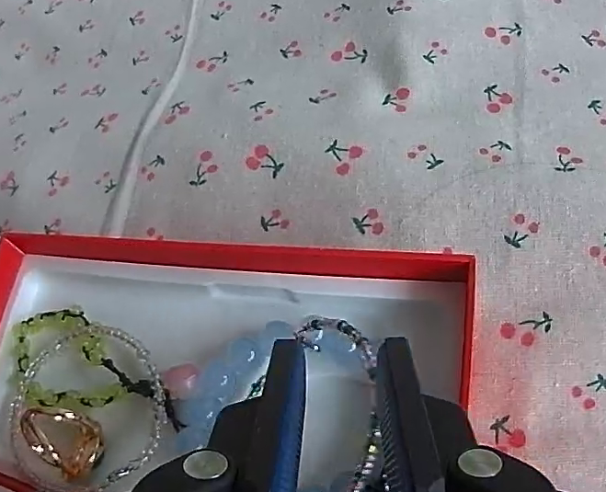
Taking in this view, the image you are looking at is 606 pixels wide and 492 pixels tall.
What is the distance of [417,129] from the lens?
0.236 meters

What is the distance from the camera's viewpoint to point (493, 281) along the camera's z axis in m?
0.202

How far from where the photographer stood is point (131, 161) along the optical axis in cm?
27.1

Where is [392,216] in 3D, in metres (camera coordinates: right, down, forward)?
(0.035, -0.011, 0.219)

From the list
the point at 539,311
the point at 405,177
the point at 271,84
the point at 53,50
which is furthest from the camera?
the point at 53,50

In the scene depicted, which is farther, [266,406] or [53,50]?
[53,50]

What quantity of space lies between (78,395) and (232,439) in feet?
0.383

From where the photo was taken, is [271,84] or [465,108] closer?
[465,108]

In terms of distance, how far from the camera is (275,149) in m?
0.245

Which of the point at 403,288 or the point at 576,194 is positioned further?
the point at 576,194

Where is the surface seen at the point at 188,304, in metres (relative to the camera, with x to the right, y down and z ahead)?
(-0.039, 0.020, 0.191)

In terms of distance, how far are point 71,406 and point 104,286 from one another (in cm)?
4.6

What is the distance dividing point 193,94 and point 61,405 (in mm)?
173

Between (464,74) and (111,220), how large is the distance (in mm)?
180

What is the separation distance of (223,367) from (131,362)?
36mm

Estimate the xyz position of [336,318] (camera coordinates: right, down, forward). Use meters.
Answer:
(0.010, 0.022, 0.172)

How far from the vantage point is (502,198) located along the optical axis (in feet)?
0.683

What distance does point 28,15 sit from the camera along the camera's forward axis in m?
0.354

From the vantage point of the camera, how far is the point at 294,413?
0.096 metres

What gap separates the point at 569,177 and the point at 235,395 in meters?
0.150

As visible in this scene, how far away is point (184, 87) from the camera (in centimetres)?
29.3

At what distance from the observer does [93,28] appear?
0.334 m

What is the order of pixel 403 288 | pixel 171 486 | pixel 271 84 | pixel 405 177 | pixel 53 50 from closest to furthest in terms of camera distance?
1. pixel 171 486
2. pixel 403 288
3. pixel 405 177
4. pixel 271 84
5. pixel 53 50
